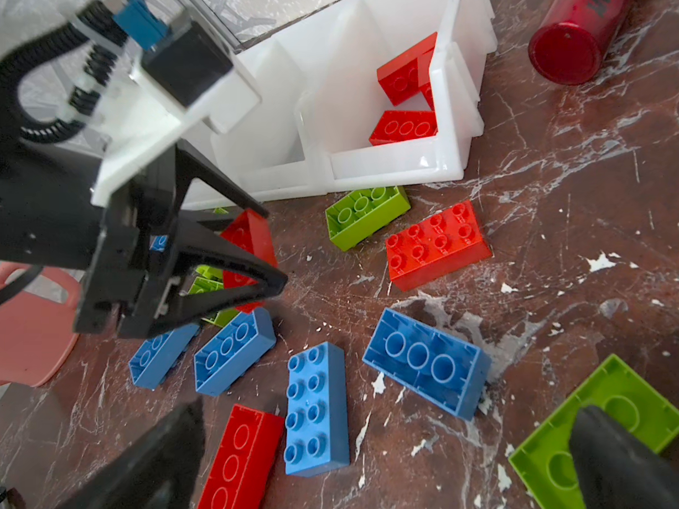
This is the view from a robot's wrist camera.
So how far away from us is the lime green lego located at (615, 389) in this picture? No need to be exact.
16 centimeters.
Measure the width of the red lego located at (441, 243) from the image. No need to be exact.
4 centimeters.
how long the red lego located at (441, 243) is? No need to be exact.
6 centimeters.
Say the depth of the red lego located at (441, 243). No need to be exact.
23 centimeters.
